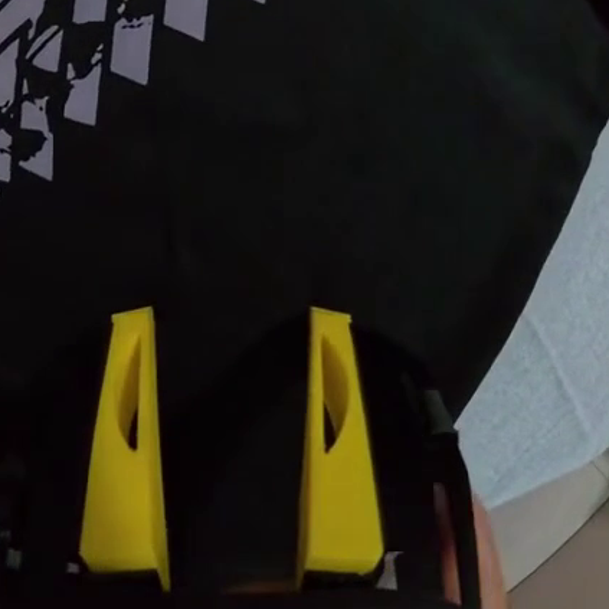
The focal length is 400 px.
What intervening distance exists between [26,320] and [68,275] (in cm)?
3.7

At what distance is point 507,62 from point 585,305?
0.156m

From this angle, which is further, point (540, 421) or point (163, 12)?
point (540, 421)

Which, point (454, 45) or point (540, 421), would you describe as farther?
point (540, 421)

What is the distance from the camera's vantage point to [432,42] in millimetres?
180

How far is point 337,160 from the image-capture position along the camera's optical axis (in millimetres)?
187

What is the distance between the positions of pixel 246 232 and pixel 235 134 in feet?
0.153

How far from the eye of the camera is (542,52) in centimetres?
18.8

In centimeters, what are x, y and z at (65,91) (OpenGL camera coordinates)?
(-11.2, 10.8, -15.8)

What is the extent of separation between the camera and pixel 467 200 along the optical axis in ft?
0.660

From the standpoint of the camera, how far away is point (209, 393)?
0.665 feet

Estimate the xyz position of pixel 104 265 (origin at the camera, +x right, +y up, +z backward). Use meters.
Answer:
(-0.098, 0.020, -0.180)

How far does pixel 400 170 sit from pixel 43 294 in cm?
19.2

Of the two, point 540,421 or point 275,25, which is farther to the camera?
point 540,421

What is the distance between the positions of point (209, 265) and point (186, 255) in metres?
0.012

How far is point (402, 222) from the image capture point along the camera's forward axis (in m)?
0.198

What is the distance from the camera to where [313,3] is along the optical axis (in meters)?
0.167

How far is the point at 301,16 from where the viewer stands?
0.168 metres

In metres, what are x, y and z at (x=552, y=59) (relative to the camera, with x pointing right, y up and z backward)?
(0.149, 0.142, -0.190)

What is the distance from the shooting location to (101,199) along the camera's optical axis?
0.569ft

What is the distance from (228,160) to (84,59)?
90 mm
